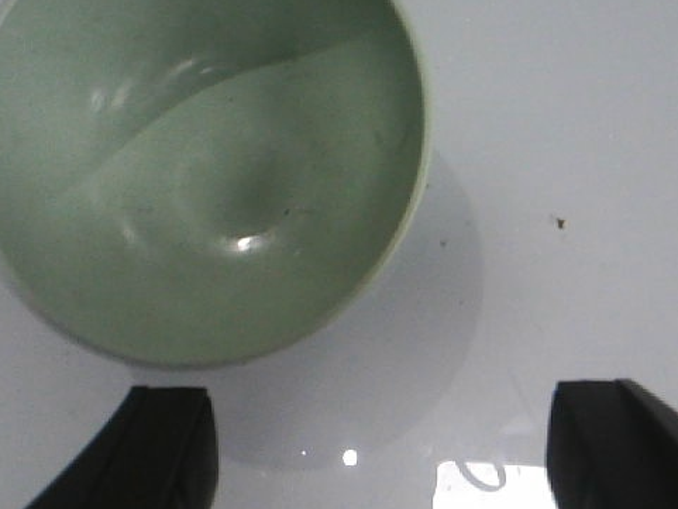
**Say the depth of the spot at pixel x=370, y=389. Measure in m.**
About 0.252m from the camera.

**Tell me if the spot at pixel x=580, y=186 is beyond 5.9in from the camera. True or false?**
True

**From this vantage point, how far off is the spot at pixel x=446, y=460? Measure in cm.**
It's roughly 24.9cm from the lens.

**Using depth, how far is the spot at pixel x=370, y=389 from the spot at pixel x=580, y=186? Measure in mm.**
That's roughly 108mm.

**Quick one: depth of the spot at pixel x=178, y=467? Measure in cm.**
Its depth is about 9.3cm.

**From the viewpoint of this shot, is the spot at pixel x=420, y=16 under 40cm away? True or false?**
True

